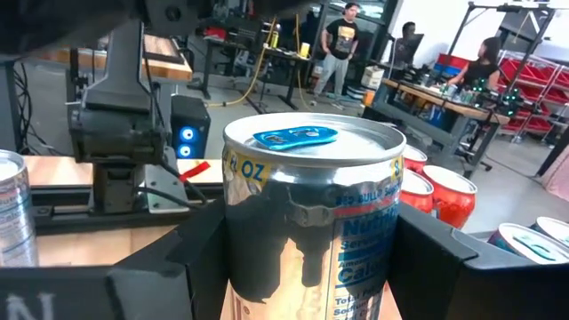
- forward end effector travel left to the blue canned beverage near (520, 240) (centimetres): 6.4
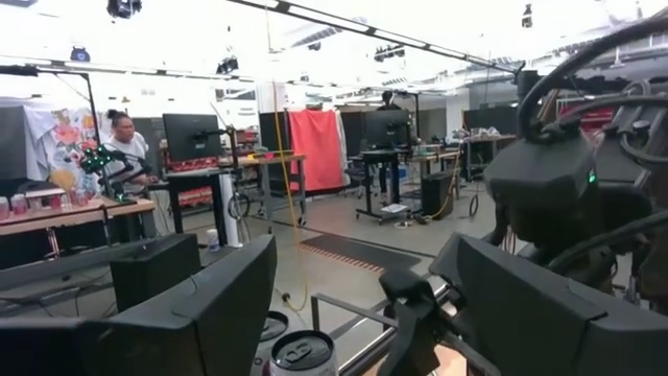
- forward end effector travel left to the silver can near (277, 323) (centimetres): 17.1
